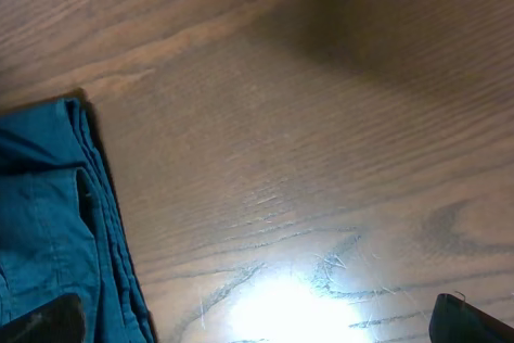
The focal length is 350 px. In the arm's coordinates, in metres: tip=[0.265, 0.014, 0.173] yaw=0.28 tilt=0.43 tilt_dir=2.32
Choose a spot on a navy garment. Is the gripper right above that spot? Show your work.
Navy garment: pixel (18, 243)
Spot straight below the gripper: (305, 226)
Error right in the picture: about -0.256 m
Error up in the picture: about -0.023 m
Picture right, in the arm's axes = (cos(yaw), sin(yaw)) = (cos(0.28), sin(0.28)) = (0.961, 0.276)
Picture up, in the arm's axes = (-sin(yaw), cos(yaw)) = (-0.276, 0.961)
Move = error right * picture right + error up * picture up = -0.256 * (0.961, 0.276) + (-0.023) * (-0.276, 0.961) = (-0.240, -0.093) m
New position = tip + move = (0.265, 0.014) + (-0.240, -0.093) = (0.025, -0.079) m
Distance to move = sqrt((-0.240)^2 + (-0.093)^2) = 0.257 m
Lined up (within 0.02 m)? 0.257 >= 0.02, so no
